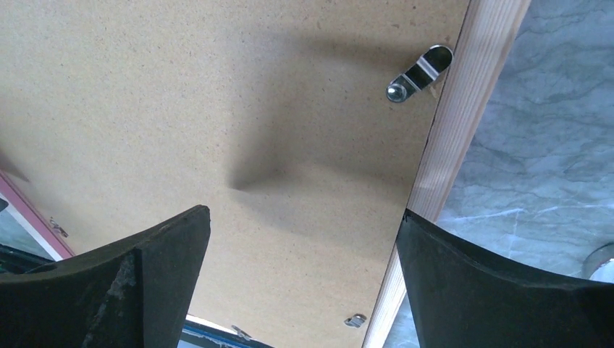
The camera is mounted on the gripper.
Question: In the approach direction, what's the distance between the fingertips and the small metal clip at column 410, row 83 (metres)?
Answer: 0.02 m

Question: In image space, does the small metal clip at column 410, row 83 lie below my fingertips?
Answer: no

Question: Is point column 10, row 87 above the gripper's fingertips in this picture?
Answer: yes

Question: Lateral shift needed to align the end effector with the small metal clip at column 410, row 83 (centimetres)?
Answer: 4 cm to the right

